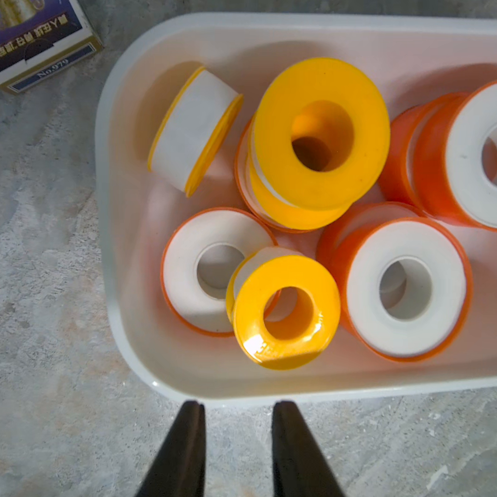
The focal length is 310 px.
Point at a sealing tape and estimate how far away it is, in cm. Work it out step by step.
Location: (363, 136)
Edges: (253, 116), (377, 178)
Span in the image = √((377 − 253)² + (178 − 116)²) = 139 px
Real span ≈ 6.5 cm
Depth = focal length × real span / span in the image = 310 × 6.5 / 139 = 14.5 cm
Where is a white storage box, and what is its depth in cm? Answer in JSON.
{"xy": [377, 22], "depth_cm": 14.2}
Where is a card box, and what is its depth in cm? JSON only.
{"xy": [24, 15], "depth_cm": 16.8}
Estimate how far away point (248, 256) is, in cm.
18.1
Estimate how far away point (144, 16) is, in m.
0.191
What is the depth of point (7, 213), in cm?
19.7
